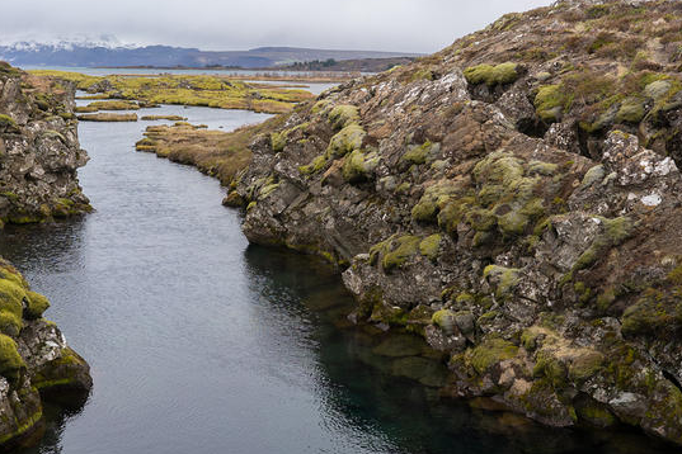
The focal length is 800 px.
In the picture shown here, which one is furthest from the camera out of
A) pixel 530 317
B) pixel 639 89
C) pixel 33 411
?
pixel 639 89

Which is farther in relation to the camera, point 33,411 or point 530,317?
point 530,317

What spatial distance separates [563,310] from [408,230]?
847 inches

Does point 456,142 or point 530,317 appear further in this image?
point 456,142

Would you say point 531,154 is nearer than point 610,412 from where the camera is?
No

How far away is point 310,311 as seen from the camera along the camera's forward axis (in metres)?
75.7

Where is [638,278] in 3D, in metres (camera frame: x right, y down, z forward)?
(19.85, 3.51, 54.40)

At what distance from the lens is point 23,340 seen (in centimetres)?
5462

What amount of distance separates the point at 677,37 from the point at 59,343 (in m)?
65.4

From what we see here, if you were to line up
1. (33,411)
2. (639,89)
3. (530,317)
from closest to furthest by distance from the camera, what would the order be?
(33,411) < (530,317) < (639,89)

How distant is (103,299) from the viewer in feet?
249

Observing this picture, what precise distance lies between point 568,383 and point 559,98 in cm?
3363

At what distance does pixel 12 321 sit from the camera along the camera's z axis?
52.2 m

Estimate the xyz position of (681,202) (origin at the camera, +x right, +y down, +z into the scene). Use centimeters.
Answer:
(2407, -167, 5802)

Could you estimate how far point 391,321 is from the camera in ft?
231

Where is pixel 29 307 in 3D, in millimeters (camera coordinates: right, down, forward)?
(-22351, 5816, 56521)

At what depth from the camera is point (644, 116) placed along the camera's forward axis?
67143 mm

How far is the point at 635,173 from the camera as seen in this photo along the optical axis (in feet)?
199

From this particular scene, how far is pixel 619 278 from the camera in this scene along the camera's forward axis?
55.4m

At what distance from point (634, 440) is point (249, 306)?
3834cm

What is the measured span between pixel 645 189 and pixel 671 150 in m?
6.31

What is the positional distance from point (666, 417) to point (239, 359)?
101 ft

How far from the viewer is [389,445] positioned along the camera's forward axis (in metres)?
48.9
